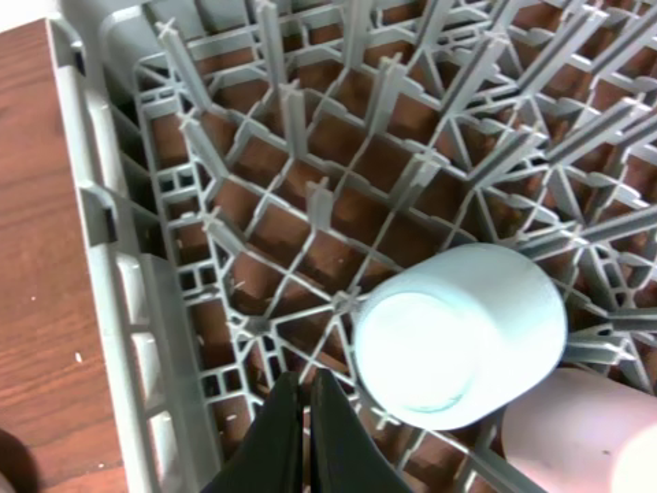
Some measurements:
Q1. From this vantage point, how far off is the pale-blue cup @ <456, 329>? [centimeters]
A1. 16.0

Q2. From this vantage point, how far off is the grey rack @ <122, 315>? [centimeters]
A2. 19.1

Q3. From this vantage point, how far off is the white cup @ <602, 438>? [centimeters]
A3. 18.9

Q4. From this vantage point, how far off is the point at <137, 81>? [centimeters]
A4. 29.5

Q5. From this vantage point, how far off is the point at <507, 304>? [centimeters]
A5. 17.2

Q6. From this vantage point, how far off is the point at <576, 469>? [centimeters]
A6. 19.5

